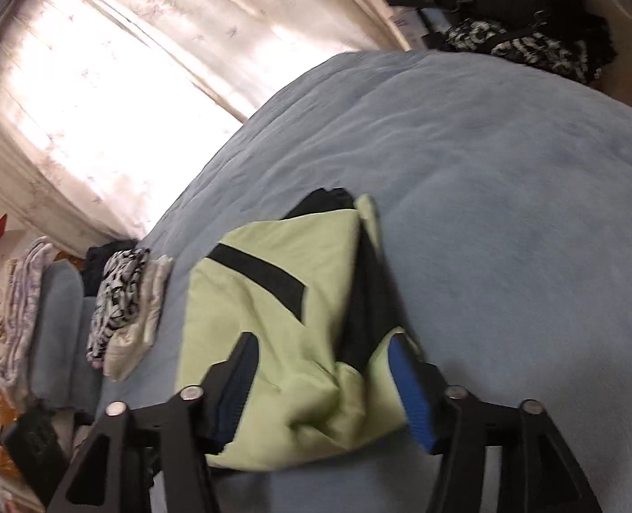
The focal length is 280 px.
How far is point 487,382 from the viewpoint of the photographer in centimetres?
13.4

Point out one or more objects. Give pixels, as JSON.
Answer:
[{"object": "bright curtained window", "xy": [110, 77]}, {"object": "blue pillow", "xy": [57, 323]}]

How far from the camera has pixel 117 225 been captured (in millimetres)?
1506

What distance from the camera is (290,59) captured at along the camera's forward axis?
3.782 feet

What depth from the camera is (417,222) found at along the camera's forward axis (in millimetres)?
234

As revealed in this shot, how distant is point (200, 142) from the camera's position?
4.487 feet

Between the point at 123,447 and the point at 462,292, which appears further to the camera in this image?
the point at 462,292

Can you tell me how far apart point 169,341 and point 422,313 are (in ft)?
1.468

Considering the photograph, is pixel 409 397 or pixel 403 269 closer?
pixel 409 397

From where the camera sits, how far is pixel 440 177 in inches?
9.66

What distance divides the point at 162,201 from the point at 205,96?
2.318 ft

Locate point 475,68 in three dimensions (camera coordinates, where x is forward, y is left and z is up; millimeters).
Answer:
(298, -245, 295)

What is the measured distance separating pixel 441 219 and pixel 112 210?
1907mm

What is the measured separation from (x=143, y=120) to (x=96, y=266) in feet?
3.017

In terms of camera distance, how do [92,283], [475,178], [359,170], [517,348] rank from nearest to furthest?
[517,348]
[475,178]
[359,170]
[92,283]

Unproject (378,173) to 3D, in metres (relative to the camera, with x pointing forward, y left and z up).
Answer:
(0.306, -0.072, 0.098)

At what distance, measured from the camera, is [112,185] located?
4.356ft

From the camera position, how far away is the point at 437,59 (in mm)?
373
